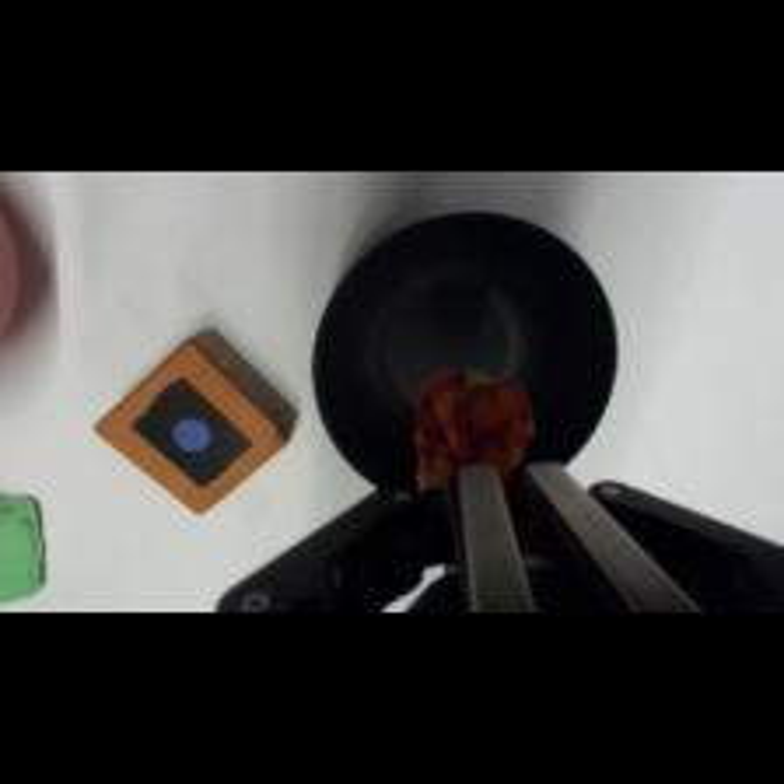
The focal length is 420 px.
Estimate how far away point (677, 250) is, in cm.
28.7
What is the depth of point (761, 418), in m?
0.33
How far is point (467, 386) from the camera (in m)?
0.14
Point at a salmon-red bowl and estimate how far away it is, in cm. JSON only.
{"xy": [8, 264], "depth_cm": 23.8}
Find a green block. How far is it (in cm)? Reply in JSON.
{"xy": [19, 519], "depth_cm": 30.4}
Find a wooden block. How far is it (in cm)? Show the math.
Pixel: (204, 421)
Edge pixels: (151, 474), (253, 373)
Size in pixels = sqrt((253 - 151)**2 + (474 - 373)**2) = 144 px
Real size ~ 9.2 cm
Distance from the camera = focal length * real size / size in pixels = 420 * 9.2 / 144 = 26.8 cm
